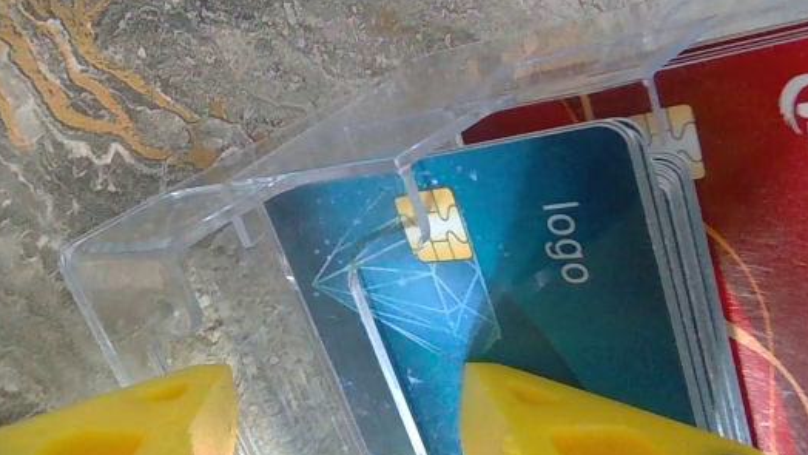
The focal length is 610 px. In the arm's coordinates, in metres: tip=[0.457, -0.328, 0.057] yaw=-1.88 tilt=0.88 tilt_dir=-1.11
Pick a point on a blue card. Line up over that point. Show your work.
Blue card: pixel (535, 276)
Where the gripper would land: (231, 362)
Offset right in the image ≈ 0.008 m
Offset up in the image ≈ 0.019 m
Image right, in the arm's axes = (cos(yaw), sin(yaw)) = (cos(-1.88), sin(-1.88)) = (-0.304, -0.953)
Image up, in the arm's axes = (-sin(yaw), cos(yaw)) = (0.953, -0.304)
Move = offset right · image right + offset up · image up = 0.008 · (-0.304, -0.953) + 0.019 · (0.953, -0.304) = (0.016, -0.013) m
New position = tip + move = (0.457, -0.328) + (0.016, -0.013) = (0.473, -0.341) m
Length of the move = √(0.016² + (-0.013)²) = 0.021 m
Lined up to begin with (within 0.02 m)? 0.021 ≥ 0.02, so no
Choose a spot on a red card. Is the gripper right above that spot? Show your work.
Red card: pixel (751, 90)
Where the gripper would land: (231, 362)
Offset right in the image ≈ 0.020 m
Offset up in the image ≈ 0.042 m
Image right, in the arm's axes = (cos(yaw), sin(yaw)) = (cos(-1.88), sin(-1.88)) = (-0.304, -0.953)
Image up, in the arm's axes = (-sin(yaw), cos(yaw)) = (0.953, -0.304)
Move = offset right · image right + offset up · image up = 0.020 · (-0.304, -0.953) + 0.042 · (0.953, -0.304) = (0.034, -0.032) m
New position = tip + move = (0.457, -0.328) + (0.034, -0.032) = (0.491, -0.360) m
Length of the move = √(0.034² + (-0.032)²) = 0.047 m
Lined up (within 0.02 m)? 0.047 ≥ 0.02, so no
